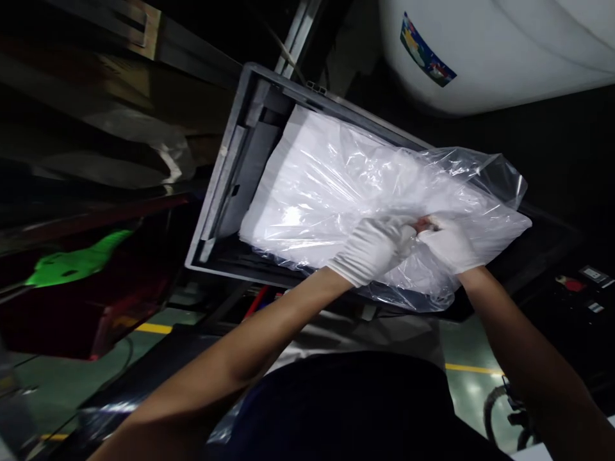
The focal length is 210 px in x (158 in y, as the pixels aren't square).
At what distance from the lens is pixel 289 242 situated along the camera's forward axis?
41.7cm

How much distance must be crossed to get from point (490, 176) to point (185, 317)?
2285 millimetres

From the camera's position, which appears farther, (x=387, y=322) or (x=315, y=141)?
(x=387, y=322)

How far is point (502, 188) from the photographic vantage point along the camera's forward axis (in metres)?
0.212

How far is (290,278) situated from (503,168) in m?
0.417

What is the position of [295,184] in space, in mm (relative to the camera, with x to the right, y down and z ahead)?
(-15, -93, 360)

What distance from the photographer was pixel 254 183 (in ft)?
1.255

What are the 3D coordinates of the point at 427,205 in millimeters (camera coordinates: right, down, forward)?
(198, -59, 322)

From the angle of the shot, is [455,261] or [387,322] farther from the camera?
[387,322]

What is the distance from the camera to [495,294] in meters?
0.202

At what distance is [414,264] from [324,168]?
249mm

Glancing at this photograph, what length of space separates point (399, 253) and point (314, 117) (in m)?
0.271

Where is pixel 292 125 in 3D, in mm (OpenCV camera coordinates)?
(-18, -193, 328)

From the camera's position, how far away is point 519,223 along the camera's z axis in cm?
27.9

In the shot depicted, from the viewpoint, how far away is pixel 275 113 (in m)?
0.298

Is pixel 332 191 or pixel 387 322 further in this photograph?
pixel 387 322

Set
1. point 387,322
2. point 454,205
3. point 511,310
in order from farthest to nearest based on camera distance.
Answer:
1. point 387,322
2. point 454,205
3. point 511,310

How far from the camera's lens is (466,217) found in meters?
0.307

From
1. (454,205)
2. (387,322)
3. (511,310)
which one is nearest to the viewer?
(511,310)

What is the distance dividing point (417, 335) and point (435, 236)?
330 mm

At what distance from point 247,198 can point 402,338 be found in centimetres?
46.3

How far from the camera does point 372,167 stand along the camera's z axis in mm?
272

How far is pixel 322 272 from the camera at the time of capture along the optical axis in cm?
30.1
